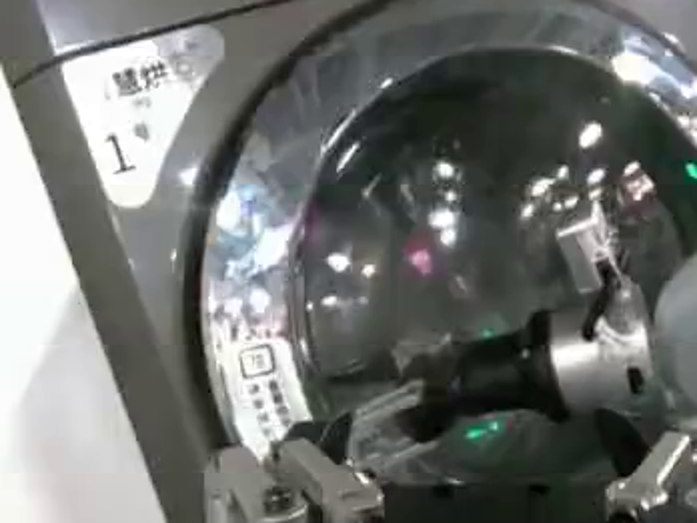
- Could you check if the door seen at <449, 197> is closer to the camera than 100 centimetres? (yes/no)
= yes
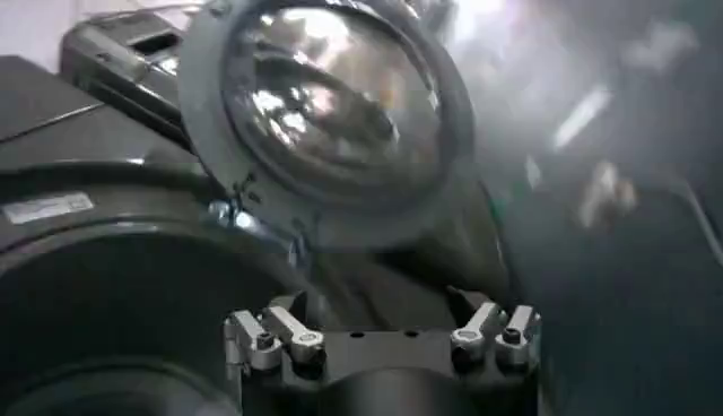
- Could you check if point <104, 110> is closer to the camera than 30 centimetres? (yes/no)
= no
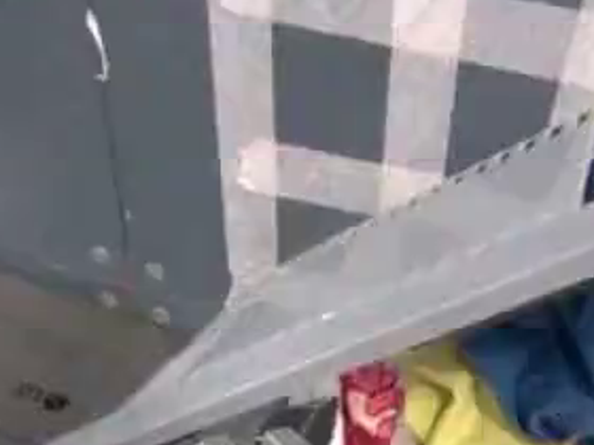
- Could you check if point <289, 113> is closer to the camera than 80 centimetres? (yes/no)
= yes
